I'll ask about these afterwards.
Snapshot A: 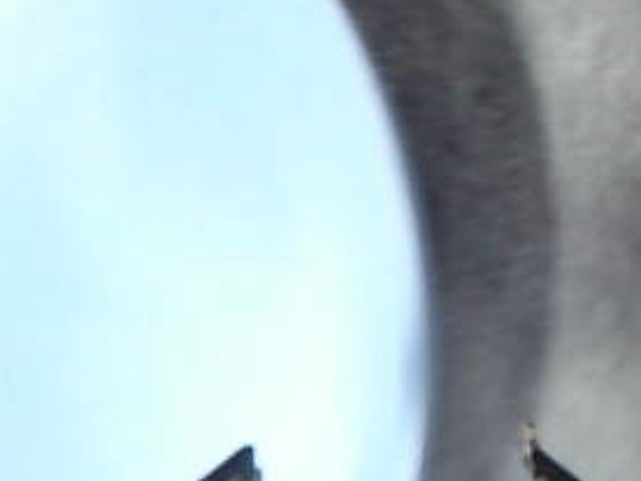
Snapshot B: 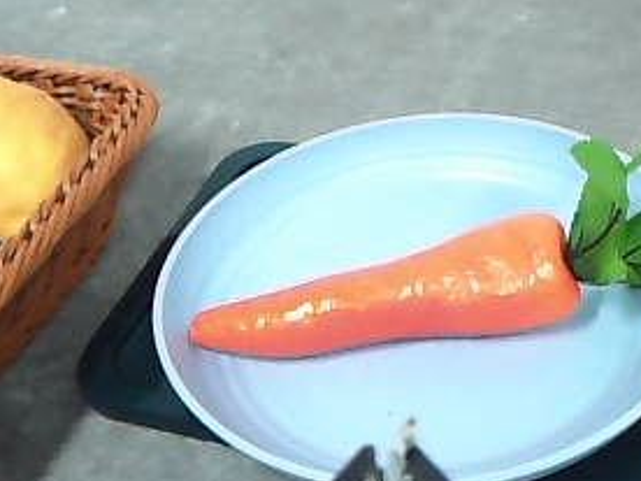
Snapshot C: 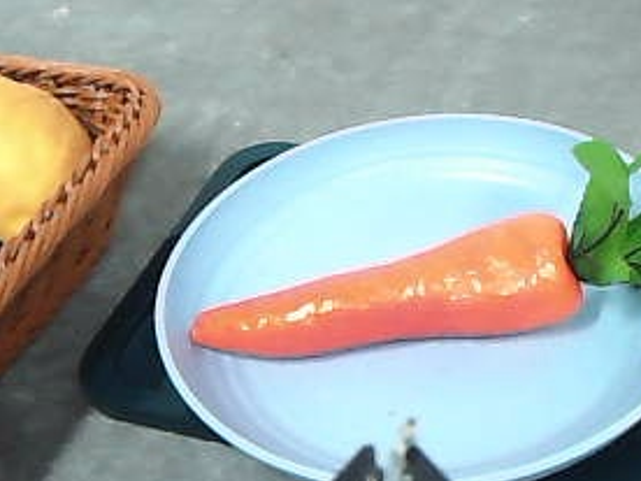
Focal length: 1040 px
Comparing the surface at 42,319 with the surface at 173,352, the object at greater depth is the surface at 42,319.
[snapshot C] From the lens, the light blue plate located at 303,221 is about 43 cm away.
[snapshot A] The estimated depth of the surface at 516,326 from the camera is 17 cm.
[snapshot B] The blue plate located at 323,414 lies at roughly 36 cm from the camera.
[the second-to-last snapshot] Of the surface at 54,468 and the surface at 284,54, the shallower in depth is the surface at 54,468.
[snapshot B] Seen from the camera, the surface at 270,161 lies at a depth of 43 cm.
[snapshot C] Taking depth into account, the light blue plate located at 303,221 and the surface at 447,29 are 18 cm apart.
